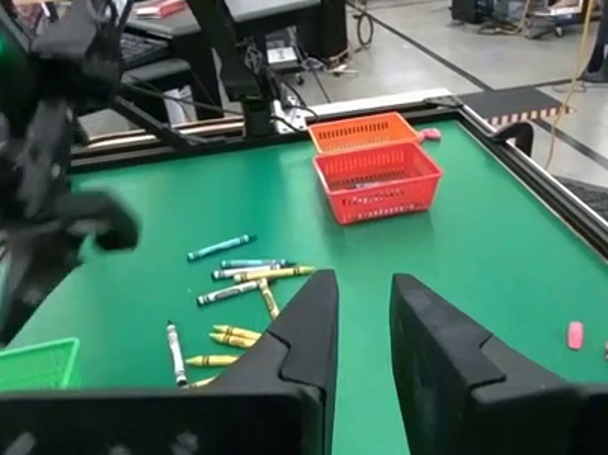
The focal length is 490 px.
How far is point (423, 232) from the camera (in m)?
0.614
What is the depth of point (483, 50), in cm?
386.5
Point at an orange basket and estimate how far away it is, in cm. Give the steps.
Location: (388, 169)
Edge pixels: (325, 190), (439, 170)
Size in the image = √((439 - 325)² + (190 - 170)²) = 116 px
Actual size ≈ 16.6 cm
Depth = focal length × actual size / size in the image = 490 × 16.6 / 116 = 70.1 cm
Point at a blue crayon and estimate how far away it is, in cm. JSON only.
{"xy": [246, 238], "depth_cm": 62.7}
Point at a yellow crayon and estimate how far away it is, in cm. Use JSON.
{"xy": [287, 271], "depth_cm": 56.3}
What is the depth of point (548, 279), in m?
0.515
